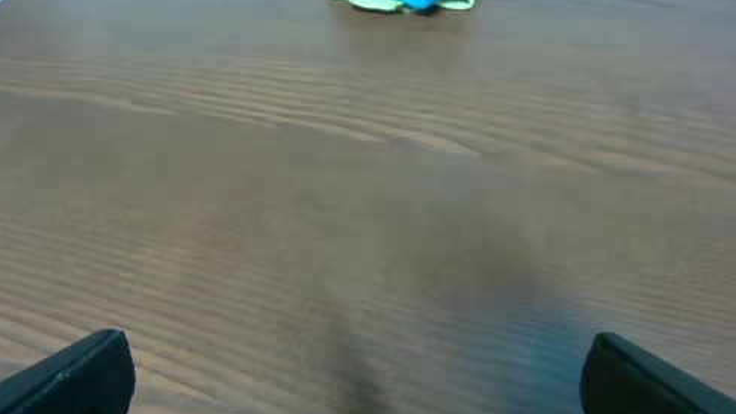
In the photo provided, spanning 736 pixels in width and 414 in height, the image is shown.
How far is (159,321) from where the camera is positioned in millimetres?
247

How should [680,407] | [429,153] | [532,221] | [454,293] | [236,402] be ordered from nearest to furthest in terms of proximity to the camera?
[680,407]
[236,402]
[454,293]
[532,221]
[429,153]

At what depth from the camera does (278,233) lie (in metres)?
0.280

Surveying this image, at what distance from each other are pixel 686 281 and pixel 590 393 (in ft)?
0.630

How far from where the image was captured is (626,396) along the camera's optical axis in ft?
0.274

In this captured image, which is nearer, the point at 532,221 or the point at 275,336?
the point at 275,336

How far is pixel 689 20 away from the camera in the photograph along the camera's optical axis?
407 millimetres

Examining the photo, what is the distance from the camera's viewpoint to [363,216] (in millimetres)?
285

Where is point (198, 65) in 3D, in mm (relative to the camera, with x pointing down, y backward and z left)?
(-117, -396, 140)

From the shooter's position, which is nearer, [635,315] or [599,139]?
[635,315]

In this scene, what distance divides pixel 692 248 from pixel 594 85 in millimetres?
144

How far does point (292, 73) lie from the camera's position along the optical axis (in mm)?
383

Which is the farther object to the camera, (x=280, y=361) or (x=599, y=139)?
(x=599, y=139)

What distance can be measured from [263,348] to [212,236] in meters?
0.078

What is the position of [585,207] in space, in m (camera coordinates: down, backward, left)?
(0.000, -0.282, -0.123)

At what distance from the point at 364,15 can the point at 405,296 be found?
286mm

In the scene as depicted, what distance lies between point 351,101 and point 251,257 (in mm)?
144

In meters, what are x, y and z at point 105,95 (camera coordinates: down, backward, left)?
(-0.088, -0.375, 0.208)

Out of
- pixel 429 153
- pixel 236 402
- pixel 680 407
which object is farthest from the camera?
pixel 429 153

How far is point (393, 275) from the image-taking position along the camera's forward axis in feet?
0.848

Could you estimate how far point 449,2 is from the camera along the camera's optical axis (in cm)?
43.3

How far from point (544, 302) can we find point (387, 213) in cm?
9.6

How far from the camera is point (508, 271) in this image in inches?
10.15
